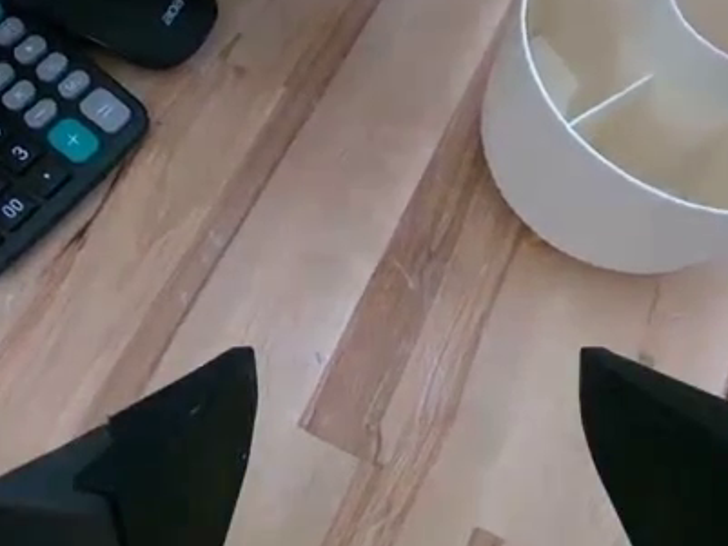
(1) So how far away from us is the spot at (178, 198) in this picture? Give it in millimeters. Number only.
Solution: 297
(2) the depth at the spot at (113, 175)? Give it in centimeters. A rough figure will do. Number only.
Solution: 30
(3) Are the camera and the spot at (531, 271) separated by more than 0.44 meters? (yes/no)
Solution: no
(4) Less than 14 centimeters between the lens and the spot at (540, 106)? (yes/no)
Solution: no
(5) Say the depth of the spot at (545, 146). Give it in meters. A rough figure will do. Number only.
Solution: 0.23
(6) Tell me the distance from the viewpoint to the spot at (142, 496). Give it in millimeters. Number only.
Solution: 64
